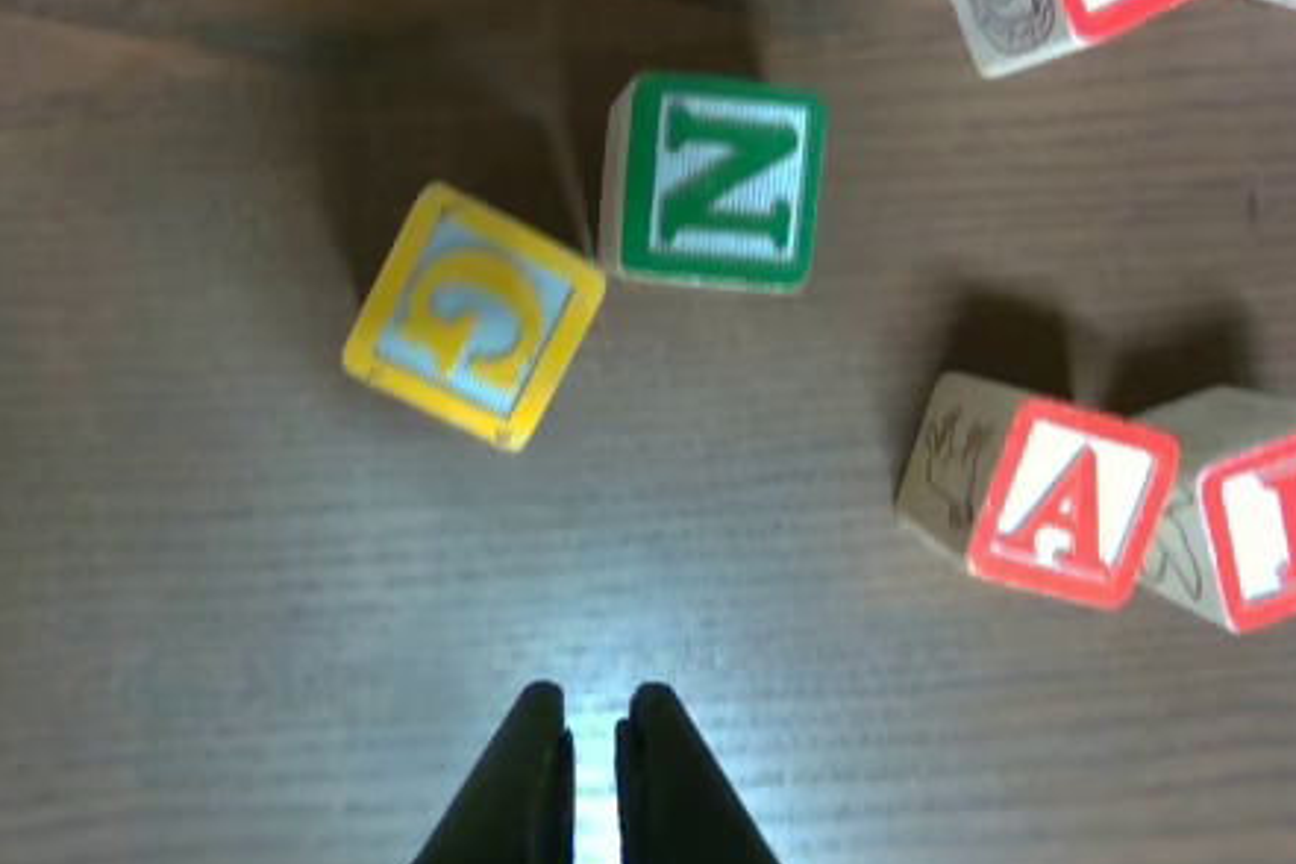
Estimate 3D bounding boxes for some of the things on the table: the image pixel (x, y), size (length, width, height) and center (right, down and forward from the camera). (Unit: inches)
wooden letter block: [1024, 492]; [1.3, 1.2, 1.2]; [2.5, 0.3, 6.8] in

